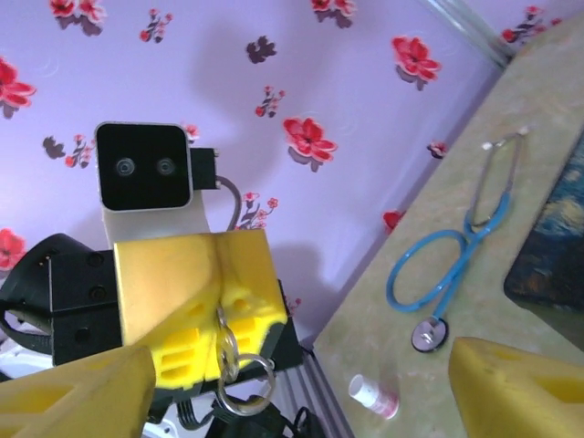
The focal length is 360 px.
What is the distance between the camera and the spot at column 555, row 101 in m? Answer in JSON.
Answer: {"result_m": 0.475}
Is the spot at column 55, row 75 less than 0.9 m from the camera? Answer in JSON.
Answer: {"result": true}
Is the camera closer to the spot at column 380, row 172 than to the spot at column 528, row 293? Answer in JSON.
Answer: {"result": false}
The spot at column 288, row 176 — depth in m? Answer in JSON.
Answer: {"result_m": 0.706}
